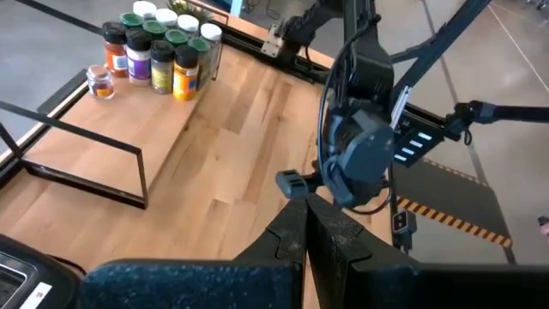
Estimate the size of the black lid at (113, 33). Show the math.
Real size: about 4.3 cm
Endpoints: (113, 43), (114, 21)
Apparent size = sqrt((114 - 113)^2 + (43 - 21)^2) = 22 px
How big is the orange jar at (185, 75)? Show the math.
Real size: about 11.3 cm
Endpoints: (184, 100), (187, 46)
Apparent size = sqrt((187 - 184)^2 + (100 - 46)^2) = 54 px
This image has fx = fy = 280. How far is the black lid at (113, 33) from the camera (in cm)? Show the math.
Distance from the camera = focal length * real size / apparent size = 280 * 4.3 / 22 = 54.7 cm
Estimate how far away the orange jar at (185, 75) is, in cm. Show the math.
Distance from the camera = focal length * real size / apparent size = 280 * 11.3 / 54 = 58.6 cm
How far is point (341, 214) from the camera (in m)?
0.08
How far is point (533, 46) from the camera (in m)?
4.43
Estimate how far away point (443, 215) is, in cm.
180.1
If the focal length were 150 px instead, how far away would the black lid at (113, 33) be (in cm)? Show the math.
Distance from the camera = focal length * real size / apparent size = 150 * 4.3 / 22 = 29.3 cm
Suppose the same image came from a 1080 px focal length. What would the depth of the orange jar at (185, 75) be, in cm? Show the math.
Distance from the camera = focal length * real size / apparent size = 1080 * 11.3 / 54 = 226.0 cm
